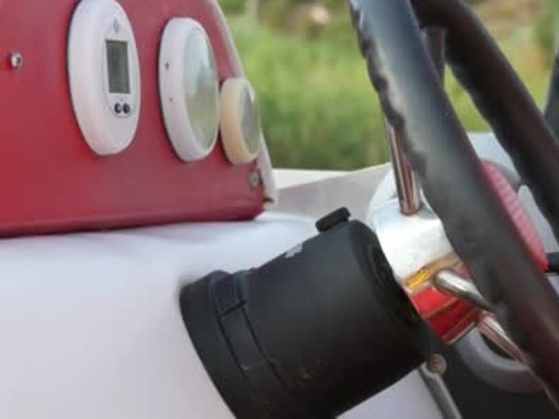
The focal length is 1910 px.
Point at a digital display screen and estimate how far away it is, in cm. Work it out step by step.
Pixel: (118, 67)
Edges: (116, 41), (119, 92)
Size in the image = √((119 − 116)² + (92 − 41)²) = 51 px
Actual size ≈ 3.7 cm
Depth = focal length × actual size / size in the image = 1910 × 3.7 / 51 = 138.6 cm
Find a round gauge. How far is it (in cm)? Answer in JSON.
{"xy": [104, 74], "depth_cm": 134.4}
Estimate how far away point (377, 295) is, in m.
1.307
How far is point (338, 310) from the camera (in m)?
1.313
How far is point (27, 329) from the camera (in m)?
1.221
